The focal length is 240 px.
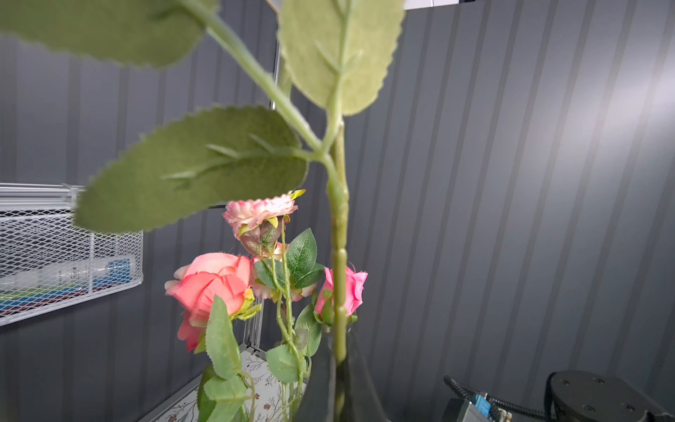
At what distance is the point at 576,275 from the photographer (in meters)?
0.470

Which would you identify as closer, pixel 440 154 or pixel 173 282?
pixel 173 282

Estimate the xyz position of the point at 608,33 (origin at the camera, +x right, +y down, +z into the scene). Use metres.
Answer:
(0.493, -0.302, 0.431)

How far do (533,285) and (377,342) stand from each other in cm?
38.4

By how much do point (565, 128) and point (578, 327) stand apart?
0.372m

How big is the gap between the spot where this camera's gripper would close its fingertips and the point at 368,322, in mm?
603

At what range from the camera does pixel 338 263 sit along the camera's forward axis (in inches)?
3.03

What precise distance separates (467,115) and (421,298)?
0.415 meters

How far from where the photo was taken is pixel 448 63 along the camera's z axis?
534 millimetres

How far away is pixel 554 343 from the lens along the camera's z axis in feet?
1.607

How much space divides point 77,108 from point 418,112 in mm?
619

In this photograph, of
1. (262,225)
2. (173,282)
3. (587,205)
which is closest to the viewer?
(173,282)

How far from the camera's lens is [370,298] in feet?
2.095

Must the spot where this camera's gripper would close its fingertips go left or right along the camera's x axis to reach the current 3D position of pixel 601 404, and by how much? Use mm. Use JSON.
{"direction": "right", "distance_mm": 219}

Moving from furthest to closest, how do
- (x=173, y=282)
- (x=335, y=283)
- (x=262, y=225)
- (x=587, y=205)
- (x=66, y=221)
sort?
(x=587, y=205), (x=66, y=221), (x=262, y=225), (x=173, y=282), (x=335, y=283)

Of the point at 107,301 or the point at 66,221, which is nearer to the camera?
the point at 66,221

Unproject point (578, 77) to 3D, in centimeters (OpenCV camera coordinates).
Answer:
(45.8, -23.8, 45.1)

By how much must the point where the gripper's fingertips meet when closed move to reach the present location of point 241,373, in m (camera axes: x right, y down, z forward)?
(-0.079, 0.075, 0.101)

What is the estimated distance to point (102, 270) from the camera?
32.5 cm

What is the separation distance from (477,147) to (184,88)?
626 millimetres

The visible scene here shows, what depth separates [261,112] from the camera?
0.216 feet

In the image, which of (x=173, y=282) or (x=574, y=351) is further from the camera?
(x=574, y=351)

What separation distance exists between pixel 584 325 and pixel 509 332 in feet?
0.420

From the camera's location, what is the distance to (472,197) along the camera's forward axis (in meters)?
0.532

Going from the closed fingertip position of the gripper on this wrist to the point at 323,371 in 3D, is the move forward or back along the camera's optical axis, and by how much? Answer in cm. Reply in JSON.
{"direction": "back", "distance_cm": 2.2}

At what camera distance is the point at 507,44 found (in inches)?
19.26

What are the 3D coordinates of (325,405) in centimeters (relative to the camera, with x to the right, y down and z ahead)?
(-0.3, 4.7, 6.1)
